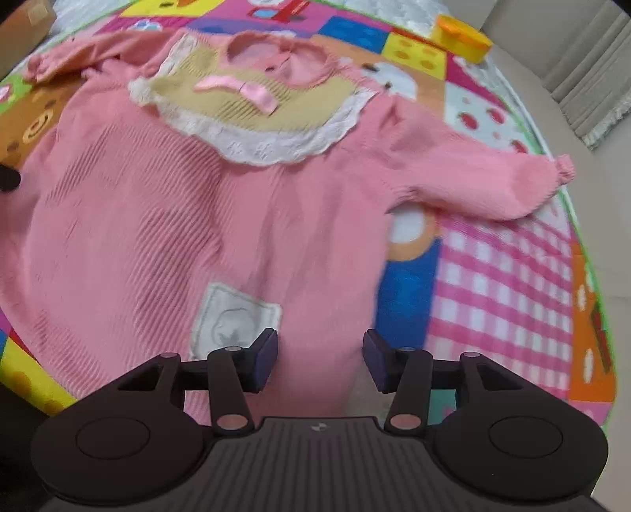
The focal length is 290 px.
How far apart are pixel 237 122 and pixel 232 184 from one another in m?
0.057

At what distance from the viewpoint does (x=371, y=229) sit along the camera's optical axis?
0.191m

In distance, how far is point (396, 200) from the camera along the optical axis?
20.5 centimetres

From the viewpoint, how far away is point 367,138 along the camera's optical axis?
0.700ft

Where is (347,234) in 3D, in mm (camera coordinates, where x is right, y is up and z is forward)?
(16, 20, 186)

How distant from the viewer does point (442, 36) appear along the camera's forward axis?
0.373 meters

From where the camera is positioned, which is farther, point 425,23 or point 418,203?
point 425,23

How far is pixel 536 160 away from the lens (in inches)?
9.30

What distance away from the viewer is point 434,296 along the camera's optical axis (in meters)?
0.199

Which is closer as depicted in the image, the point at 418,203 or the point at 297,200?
the point at 297,200

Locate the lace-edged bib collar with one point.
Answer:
(256,117)

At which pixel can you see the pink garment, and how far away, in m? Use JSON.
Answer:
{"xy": [189, 205], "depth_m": 0.165}

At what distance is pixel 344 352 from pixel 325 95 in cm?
21.0

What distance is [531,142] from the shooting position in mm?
331

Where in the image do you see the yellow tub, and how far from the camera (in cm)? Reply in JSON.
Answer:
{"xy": [461, 38], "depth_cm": 36.8}

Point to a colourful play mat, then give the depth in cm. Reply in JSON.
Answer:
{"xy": [504, 275], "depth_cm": 22.1}

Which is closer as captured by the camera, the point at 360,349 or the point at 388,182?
the point at 360,349

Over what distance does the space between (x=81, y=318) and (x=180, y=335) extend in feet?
0.245

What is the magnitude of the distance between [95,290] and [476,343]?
0.264m

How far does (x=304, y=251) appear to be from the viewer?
175 millimetres

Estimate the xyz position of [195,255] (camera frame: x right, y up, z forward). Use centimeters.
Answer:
(-7.4, 0.7, 16.2)
